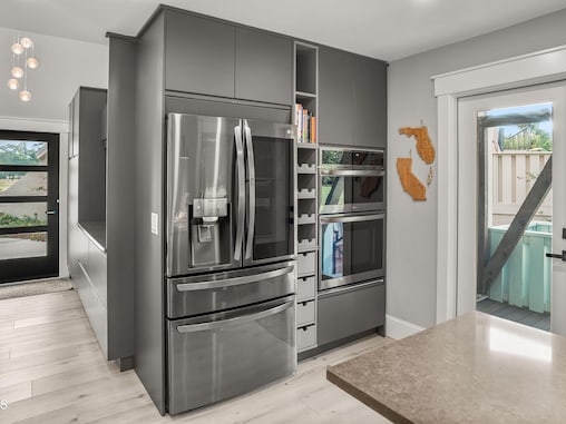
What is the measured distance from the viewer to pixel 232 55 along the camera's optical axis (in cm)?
257

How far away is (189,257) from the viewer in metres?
2.36

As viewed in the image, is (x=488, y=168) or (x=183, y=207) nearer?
(x=183, y=207)

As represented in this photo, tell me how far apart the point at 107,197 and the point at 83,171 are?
173 centimetres

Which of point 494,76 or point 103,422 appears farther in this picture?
point 494,76

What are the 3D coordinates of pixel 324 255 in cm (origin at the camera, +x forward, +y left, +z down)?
(319, -33, 35)

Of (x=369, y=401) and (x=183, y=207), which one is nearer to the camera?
(x=369, y=401)

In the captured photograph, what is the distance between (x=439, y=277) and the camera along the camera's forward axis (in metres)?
3.16

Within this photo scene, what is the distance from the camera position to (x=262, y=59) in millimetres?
2716

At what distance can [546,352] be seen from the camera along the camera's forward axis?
1243mm

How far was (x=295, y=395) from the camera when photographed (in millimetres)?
2638

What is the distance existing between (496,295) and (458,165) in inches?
39.7

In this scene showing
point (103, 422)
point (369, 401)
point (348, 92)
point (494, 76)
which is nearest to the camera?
point (369, 401)

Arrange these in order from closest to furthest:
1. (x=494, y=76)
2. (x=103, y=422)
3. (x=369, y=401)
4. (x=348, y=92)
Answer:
(x=369, y=401)
(x=103, y=422)
(x=494, y=76)
(x=348, y=92)

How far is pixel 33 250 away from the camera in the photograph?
5429 millimetres

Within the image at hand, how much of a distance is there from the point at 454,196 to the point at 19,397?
10.9 ft

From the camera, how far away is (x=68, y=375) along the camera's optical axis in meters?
2.88

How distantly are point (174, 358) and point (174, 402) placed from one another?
0.26 meters

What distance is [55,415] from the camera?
2.38m

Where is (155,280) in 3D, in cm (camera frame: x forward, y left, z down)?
(244, 77, 42)

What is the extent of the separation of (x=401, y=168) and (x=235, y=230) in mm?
1677

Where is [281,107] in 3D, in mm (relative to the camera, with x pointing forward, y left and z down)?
(2836, 12, -741)

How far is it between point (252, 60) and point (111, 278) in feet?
5.82
